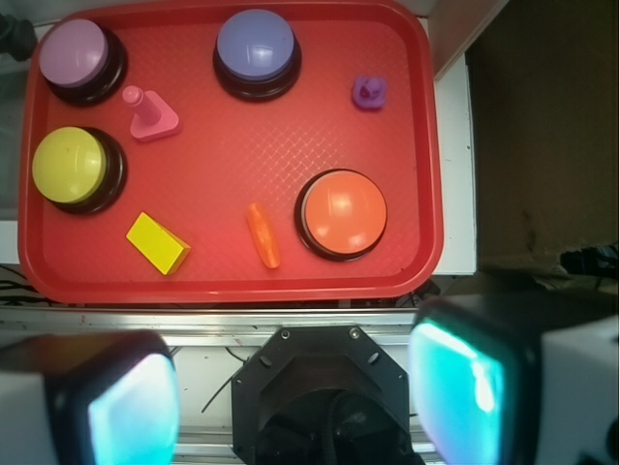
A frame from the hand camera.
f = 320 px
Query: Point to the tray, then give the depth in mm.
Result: (417, 144), 315 mm
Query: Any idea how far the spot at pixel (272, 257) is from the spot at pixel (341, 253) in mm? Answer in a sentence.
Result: My estimate is 62 mm.
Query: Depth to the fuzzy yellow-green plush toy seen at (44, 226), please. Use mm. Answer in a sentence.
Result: I don't see the fuzzy yellow-green plush toy anywhere in the frame.
